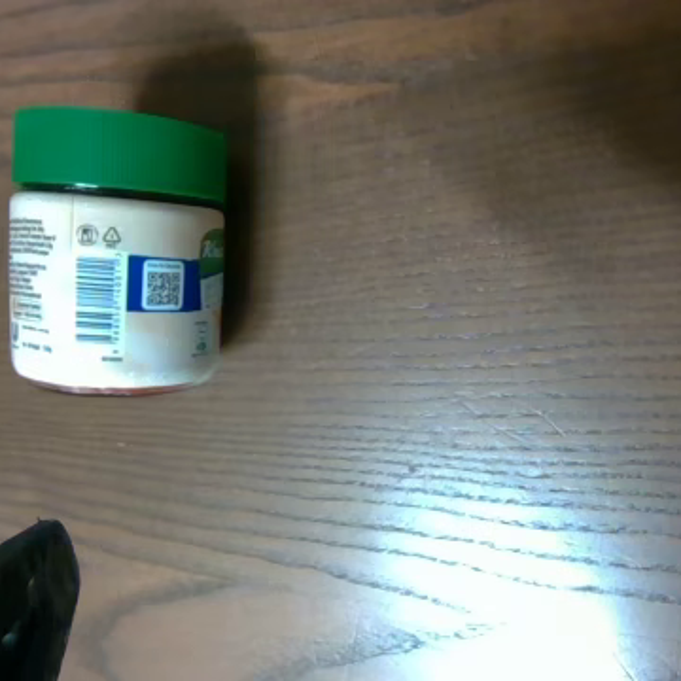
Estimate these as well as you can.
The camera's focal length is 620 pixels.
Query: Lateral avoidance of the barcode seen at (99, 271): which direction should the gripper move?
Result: Right.
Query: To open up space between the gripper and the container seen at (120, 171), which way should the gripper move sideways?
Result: Right.
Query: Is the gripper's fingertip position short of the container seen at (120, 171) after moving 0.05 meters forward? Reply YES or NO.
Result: YES.
